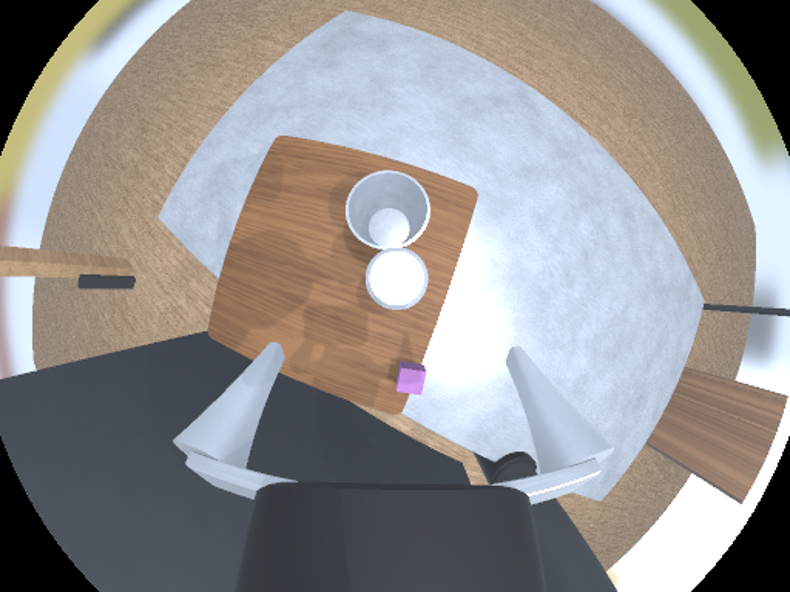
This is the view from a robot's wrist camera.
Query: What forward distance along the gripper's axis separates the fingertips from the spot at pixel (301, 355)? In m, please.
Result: 0.169 m
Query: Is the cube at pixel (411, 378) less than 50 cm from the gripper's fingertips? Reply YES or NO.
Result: YES
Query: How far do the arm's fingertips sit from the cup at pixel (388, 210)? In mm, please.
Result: 270 mm
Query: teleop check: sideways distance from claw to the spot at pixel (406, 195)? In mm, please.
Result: Right 10 mm
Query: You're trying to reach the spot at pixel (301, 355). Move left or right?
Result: Left
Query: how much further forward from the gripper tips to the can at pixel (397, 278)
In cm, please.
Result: 10.8 cm
